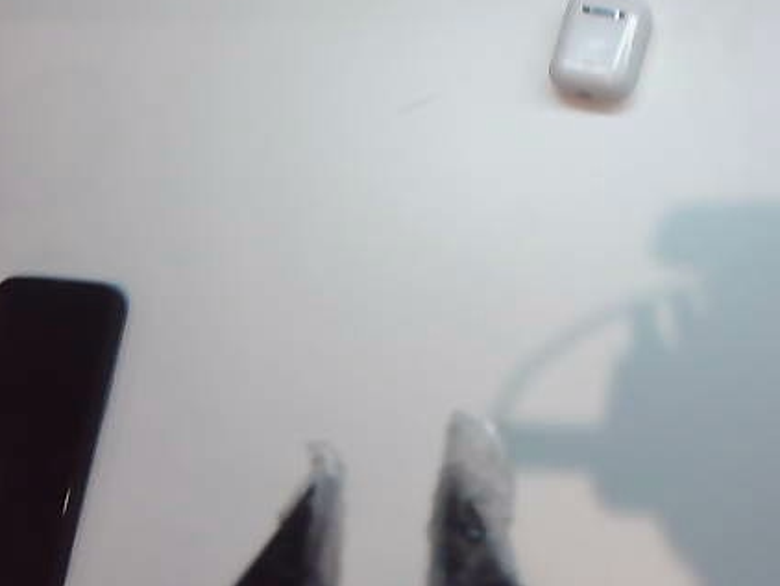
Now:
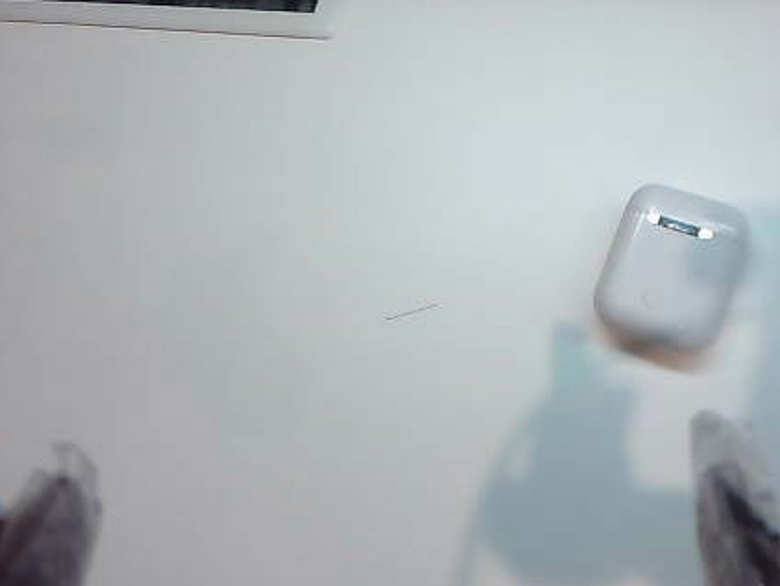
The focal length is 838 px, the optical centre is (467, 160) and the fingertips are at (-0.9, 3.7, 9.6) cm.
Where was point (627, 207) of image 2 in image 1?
[568, 6]
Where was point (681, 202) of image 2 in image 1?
out of view
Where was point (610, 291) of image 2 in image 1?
[560, 60]
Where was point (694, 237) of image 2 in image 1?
[614, 17]
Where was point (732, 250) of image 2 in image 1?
[640, 24]
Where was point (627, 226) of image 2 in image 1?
[569, 17]
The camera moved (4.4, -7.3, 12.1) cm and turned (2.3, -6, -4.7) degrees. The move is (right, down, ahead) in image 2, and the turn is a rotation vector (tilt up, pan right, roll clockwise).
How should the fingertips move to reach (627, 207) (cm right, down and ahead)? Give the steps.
Match in image 1: (568, 6)
Lens distortion: small
With the camera's turn undone = (568, 6) rotated by (-2.3, 6, 4.7) degrees = (669, 50)
Parallax in y = 50 − 207 = -157 px
Pixels from centre = 50 − 160 = -110 px
Depth = (focal length × move down − pixels from centre × move ahead) ÷ parallax = (838 × (-7.3) − (-110) × 12.1) ÷ (-157) = (-6117.4 − (-1331)) ÷ (-157) = -4786.4 ÷ (-157) = 30.5 cm
Right of the camera = (x − centre x) × depth ÷ focal length = (627 − 467) × 30.5 ÷ 838 = 5.8 cm
Down from the camera = (y − centre y) × depth ÷ focal length = (207 − 160) × 30.5 ÷ 838 = 1.7 cm
From the fingertips = (right, down, depth) − fingertips = (5.8, 1.7, 30.5) − (-0.9, 3.7, 9.6) = (6.7, -2.0, 20.9) cm
Between the fingers? no
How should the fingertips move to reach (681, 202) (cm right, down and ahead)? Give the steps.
Match in image 1: out of view, so can't triangulate
Depth ≈ 30.0 cm
Right of the camera = (x − centre x) × depth ÷ focal length = (681 − 467) × 30.0 ÷ 838 = 7.7 cm
Down from the camera = (y − centre y) × depth ÷ focal length = (202 − 160) × 30.0 ÷ 838 = 1.5 cm
From the fingertips = (right, down, depth) − fingertips = (7.7, 1.5, 30.0) − (-0.9, 3.7, 9.6) = (8.6, -2.2, 20.4) cm
Between the fingers? no
